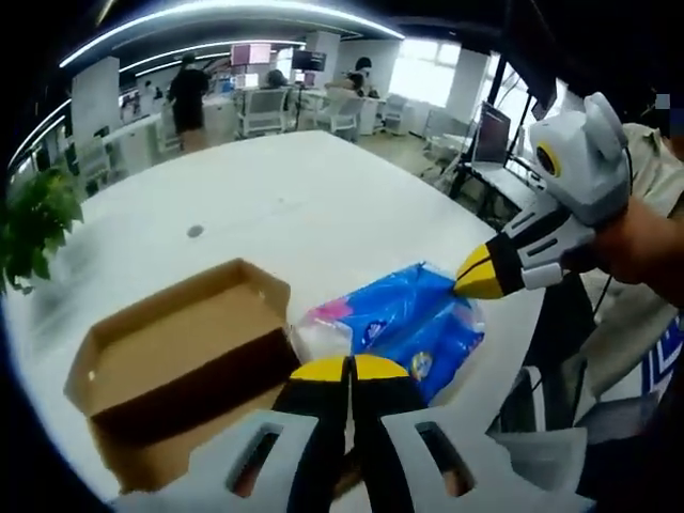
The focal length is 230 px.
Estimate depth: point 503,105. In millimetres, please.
It's roughly 2582 mm from the lens.
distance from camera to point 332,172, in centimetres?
65.5 cm.
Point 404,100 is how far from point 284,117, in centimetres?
281.4 cm or so.
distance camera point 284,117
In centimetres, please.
Looks like 217.9 cm.
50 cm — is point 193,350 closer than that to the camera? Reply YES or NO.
YES.
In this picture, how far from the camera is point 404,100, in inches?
Maybe 144.9 in.
